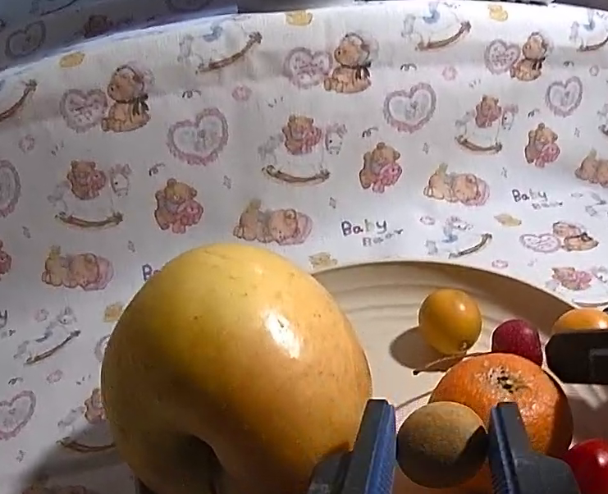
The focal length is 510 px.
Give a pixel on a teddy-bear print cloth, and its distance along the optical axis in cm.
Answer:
(357,132), 31.1 cm

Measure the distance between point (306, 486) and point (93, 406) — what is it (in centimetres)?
15.0

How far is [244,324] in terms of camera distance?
128 mm

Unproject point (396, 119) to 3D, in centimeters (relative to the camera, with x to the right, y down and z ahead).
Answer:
(5.7, -8.2, 31.2)

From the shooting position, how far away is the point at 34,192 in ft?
0.90

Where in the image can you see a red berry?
[517, 341]

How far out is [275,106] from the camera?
29.2 cm

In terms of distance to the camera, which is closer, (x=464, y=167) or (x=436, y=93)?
(x=436, y=93)

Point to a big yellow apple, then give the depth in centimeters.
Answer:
(230, 374), 12.2 centimeters

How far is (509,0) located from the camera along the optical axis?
1.003 ft

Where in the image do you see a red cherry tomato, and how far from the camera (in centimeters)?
(596, 468), 13.4 centimeters

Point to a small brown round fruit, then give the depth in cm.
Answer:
(441, 445), 11.3 cm

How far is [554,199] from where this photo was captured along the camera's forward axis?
0.35m

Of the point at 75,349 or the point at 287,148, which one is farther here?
the point at 287,148

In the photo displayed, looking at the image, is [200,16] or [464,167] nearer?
[200,16]

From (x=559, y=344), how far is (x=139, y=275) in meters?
0.25

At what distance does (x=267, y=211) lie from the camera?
32.0 centimetres

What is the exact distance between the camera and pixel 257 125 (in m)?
0.29

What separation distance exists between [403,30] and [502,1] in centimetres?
8.7

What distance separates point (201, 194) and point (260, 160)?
0.137 ft

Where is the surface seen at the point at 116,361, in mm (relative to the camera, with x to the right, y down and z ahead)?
(-56, 31, 138)

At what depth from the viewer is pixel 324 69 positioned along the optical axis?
28.9cm

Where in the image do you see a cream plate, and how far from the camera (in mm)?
(373, 296), 247 mm
